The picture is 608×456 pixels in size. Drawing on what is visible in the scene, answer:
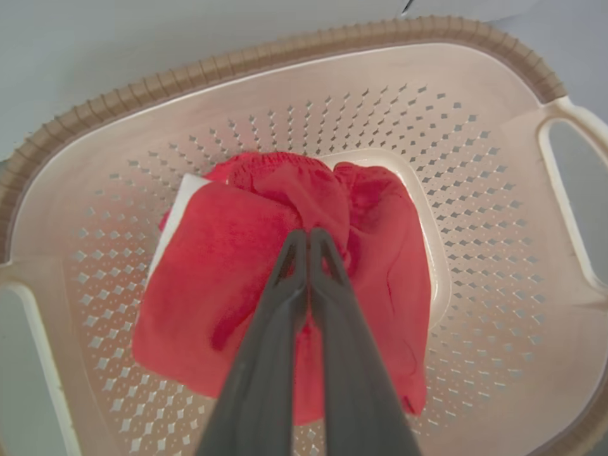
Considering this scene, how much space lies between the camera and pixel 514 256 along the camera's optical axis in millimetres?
238

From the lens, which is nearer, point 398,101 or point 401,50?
point 401,50

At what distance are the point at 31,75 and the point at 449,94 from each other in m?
0.26

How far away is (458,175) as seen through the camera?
268 millimetres

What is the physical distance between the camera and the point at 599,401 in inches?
6.31

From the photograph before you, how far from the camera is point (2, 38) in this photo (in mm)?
150

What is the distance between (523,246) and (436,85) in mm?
136

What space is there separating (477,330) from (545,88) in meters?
0.19

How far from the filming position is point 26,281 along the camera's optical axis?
0.14m

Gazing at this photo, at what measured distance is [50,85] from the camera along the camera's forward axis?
0.643ft

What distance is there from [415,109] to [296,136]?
9.2 centimetres

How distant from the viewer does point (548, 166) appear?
191 millimetres

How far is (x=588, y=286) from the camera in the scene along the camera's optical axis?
7.19 inches

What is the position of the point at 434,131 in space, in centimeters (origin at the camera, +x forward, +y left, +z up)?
(25.1, -10.7, 7.9)

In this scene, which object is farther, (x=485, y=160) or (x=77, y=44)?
(x=485, y=160)

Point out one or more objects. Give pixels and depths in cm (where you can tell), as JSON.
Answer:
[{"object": "basket", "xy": [482, 189], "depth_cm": 25.3}, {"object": "red clothes", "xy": [216, 272]}]

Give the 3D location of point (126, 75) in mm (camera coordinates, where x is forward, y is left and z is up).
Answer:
(207, 118, 102)

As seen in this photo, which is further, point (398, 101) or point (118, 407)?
point (398, 101)
